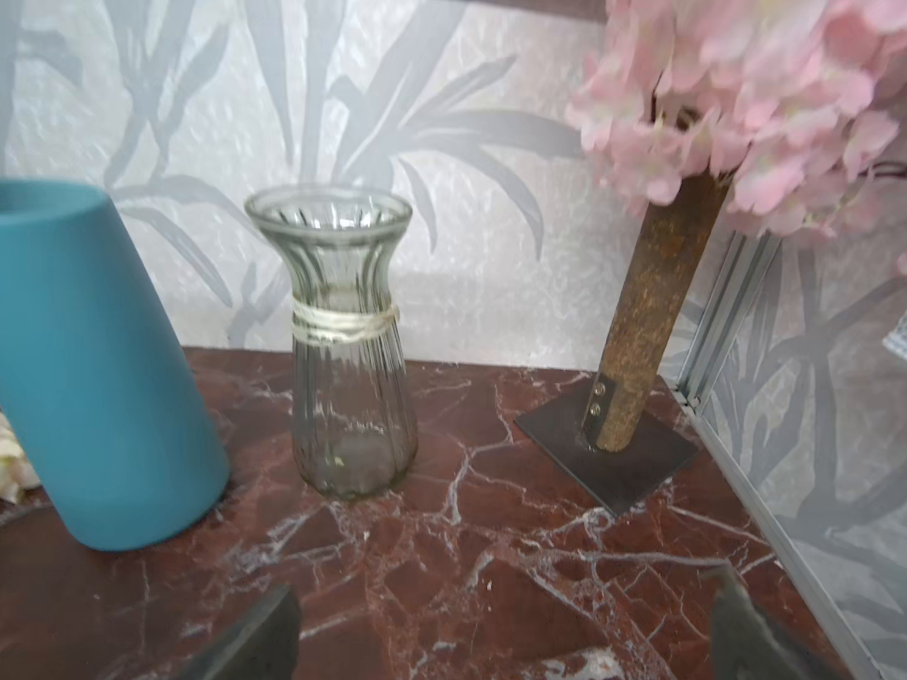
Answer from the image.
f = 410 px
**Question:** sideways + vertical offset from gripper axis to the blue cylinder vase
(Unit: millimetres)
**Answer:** It needs 225 millimeters to the left and 46 millimeters up.

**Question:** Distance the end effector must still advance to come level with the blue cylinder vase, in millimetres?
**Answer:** About 134 millimeters, forward only.

